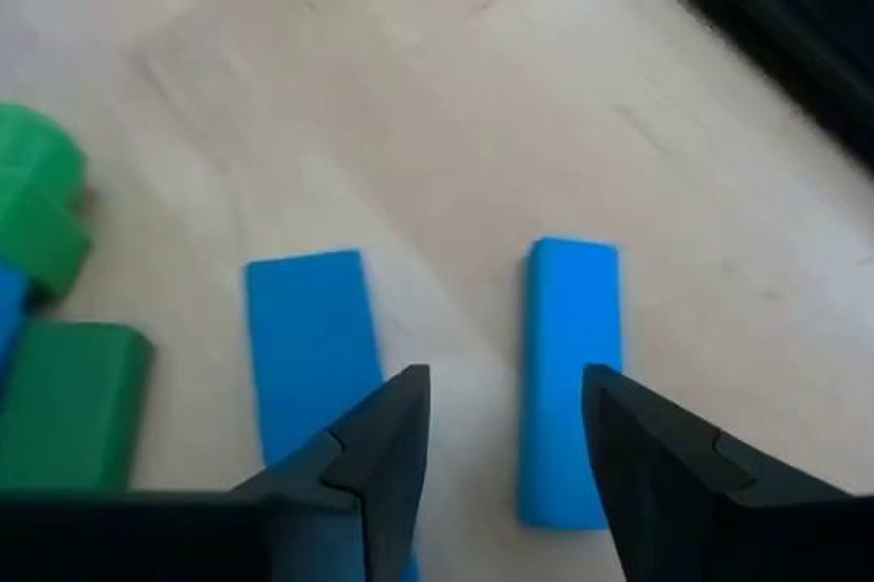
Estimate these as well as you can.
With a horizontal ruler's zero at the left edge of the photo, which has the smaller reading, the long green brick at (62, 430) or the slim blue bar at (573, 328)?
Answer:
the long green brick
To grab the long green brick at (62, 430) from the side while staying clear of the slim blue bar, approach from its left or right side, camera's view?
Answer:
left
